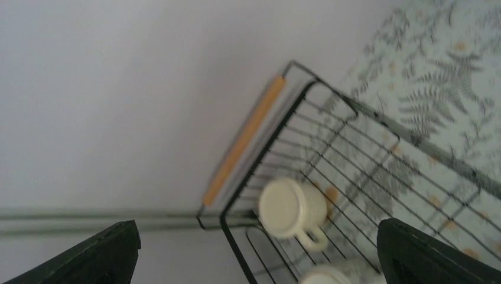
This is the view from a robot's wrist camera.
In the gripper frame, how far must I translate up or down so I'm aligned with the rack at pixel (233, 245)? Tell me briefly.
About 28 cm down.

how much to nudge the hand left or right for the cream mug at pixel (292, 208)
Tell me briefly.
About 6 cm to the right.

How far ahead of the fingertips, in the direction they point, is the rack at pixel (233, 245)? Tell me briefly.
Something like 25 cm.

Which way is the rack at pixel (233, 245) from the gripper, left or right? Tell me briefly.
left

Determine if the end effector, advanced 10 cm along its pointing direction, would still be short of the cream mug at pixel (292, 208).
yes

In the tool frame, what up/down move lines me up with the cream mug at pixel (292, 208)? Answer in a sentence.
It's 21 cm down in the gripper's frame.

